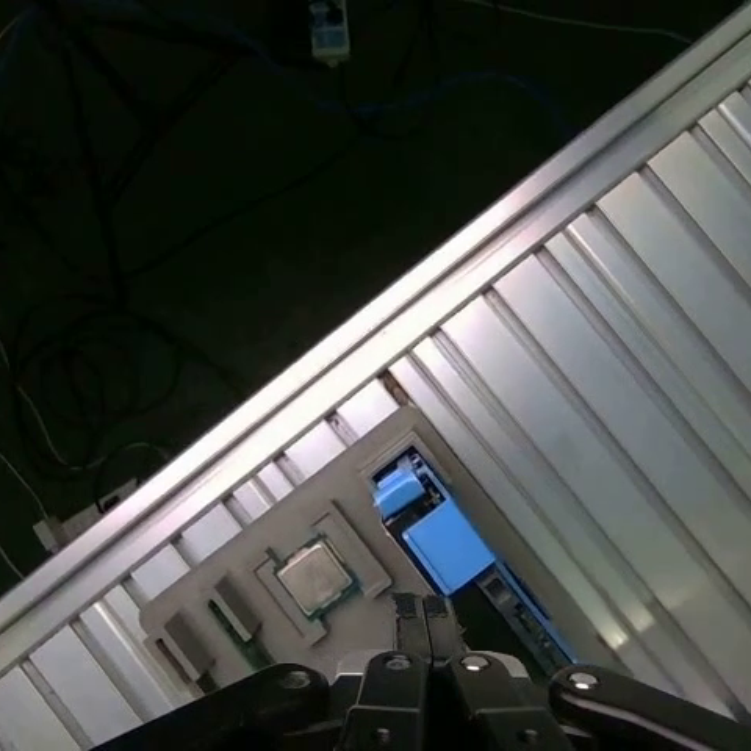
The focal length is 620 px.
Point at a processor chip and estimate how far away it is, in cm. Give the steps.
Location: (315, 578)
Opposite edges: (291, 594), (338, 560)
Apparent size = √((338 − 291)² + (594 − 560)²) = 58 px
Real size ≈ 3.3 cm
Distance from the camera = focal length × real size ÷ apparent size = 620 × 3.3 ÷ 58 = 35.3 cm
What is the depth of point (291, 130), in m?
1.212
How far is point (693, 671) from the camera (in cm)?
36.0
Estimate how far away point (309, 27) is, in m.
1.213
